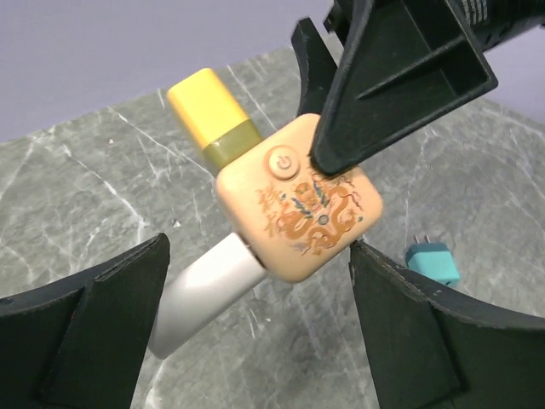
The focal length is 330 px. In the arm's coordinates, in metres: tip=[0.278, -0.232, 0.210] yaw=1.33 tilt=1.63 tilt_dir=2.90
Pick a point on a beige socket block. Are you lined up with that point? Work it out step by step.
Beige socket block: pixel (298, 216)
Going straight down, the gripper lands at: (258, 246)
Error right in the picture ≈ 0.015 m
Error up in the picture ≈ 0.001 m
Picture right, in the arm's axes = (cos(yaw), sin(yaw)) = (cos(1.33), sin(1.33)) = (0.238, 0.971)
Picture up, in the arm's axes = (-sin(yaw), cos(yaw)) = (-0.971, 0.238)
Move = error right × picture right + error up × picture up = 0.015 × (0.238, 0.971) + 0.001 × (-0.971, 0.238) = (0.003, 0.015) m
Target = tip + move = (0.278, -0.232) + (0.003, 0.015) = (0.281, -0.217) m
Length of the move = √(0.003² + 0.015²) = 0.015 m
Lined up (within 0.02 m)? 0.015 < 0.02, so yes
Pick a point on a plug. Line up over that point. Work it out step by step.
Plug: pixel (430, 259)
Going straight down, the gripper lands at: (258, 246)
Error right in the picture ≈ 0.179 m
Error up in the picture ≈ 0.112 m (as if seen from straight overhead; perspective puts the point's pixel below the landing spot)
Picture right, in the arm's axes = (cos(yaw), sin(yaw)) = (cos(1.33), sin(1.33)) = (0.238, 0.971)
Picture up, in the arm's axes = (-sin(yaw), cos(yaw)) = (-0.971, 0.238)
Move = error right × picture right + error up × picture up = 0.179 × (0.238, 0.971) + 0.112 × (-0.971, 0.238) = (-0.066, 0.200) m
Target = tip + move = (0.278, -0.232) + (-0.066, 0.200) = (0.212, -0.032) m
Length of the move = √((-0.066)² + 0.200²) = 0.211 m
Lined up already (within 0.02 m)? 0.211 ≥ 0.02, so no
